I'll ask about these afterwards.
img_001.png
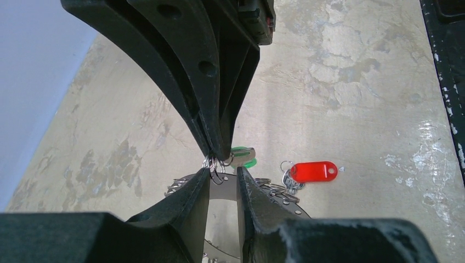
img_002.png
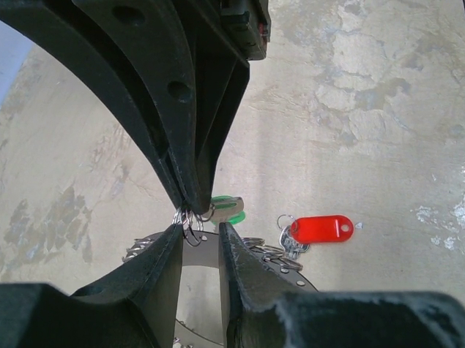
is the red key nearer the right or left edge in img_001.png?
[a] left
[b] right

[b] right

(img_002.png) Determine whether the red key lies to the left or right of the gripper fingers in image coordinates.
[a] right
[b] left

[a] right

